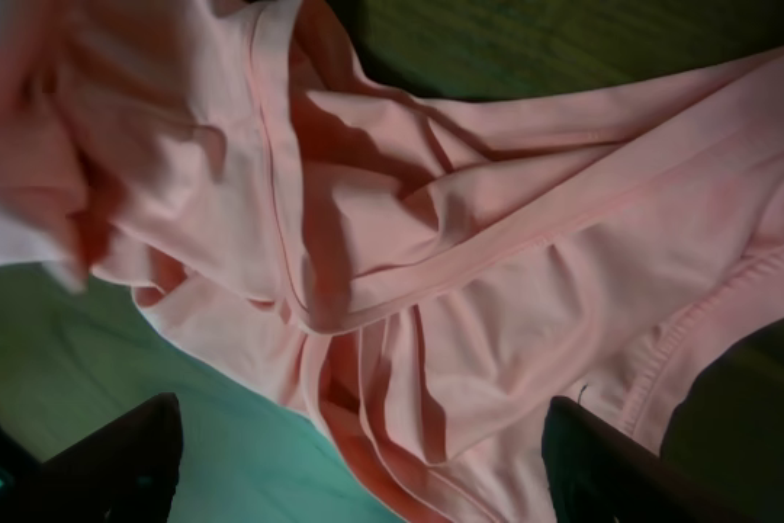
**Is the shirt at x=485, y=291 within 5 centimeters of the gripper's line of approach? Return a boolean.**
False

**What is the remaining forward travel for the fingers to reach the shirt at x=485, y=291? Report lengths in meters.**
0.125 meters.

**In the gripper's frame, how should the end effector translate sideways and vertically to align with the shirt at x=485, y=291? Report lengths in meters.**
0.057 meters right, then 0.035 meters down.

